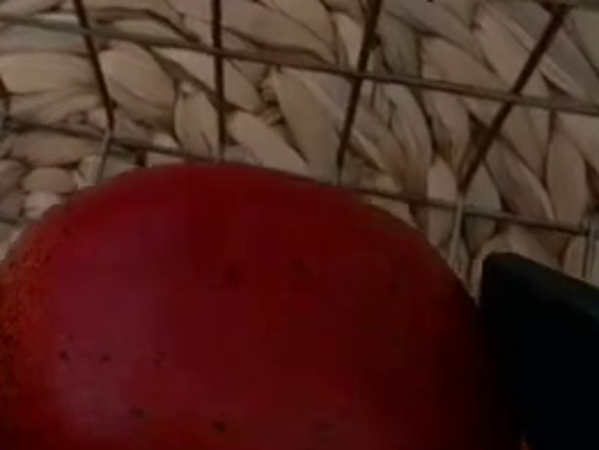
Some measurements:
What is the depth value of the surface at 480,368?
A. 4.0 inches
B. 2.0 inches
A

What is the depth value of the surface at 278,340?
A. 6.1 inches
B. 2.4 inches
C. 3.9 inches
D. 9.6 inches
C

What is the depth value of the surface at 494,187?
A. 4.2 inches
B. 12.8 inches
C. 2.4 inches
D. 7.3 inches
D

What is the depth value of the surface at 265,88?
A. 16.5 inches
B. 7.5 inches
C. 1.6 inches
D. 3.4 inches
B

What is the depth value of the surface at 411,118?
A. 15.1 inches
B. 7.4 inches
B

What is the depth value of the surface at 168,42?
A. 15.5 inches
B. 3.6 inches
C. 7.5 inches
C

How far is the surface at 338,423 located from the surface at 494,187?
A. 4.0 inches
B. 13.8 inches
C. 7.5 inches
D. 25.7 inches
A

